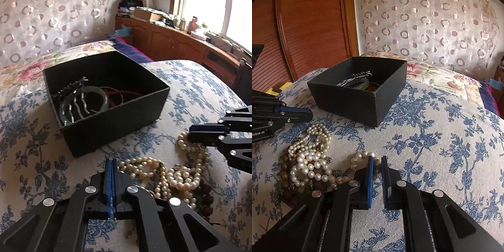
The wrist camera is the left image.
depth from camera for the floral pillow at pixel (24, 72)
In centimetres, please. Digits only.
78.3
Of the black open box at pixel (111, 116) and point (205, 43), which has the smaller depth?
black open box at pixel (111, 116)
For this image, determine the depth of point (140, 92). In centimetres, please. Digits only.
19.6
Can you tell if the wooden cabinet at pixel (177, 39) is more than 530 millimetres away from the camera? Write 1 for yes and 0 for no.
1
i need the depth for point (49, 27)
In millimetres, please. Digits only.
1234
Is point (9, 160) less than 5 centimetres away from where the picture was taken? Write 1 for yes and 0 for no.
0
